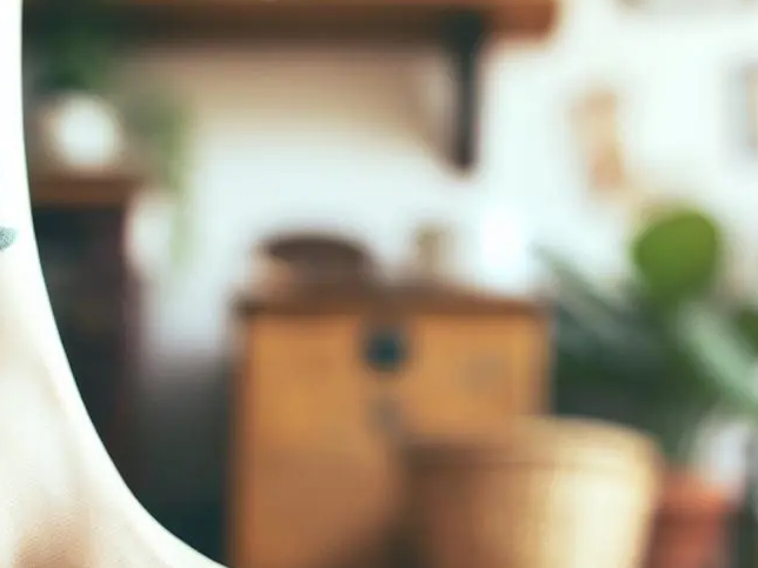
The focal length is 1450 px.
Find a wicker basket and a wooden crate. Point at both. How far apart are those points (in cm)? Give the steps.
Wicker basket: pixel (532, 530), depth ~ 178.2 cm
Wooden crate: pixel (359, 427), depth ~ 192.6 cm
Offset in the image plane ~ 25.1 cm
Depth offset = 192.6 - 178.2 = 14.4 cm
Total distance = sqrt(offset in the image plane**2 + depth offset**2) = sqrt(25.1**2 + 14.4**2) = 28.9 cm
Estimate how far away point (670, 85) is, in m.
2.421
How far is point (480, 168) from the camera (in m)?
2.389
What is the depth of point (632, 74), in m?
2.423
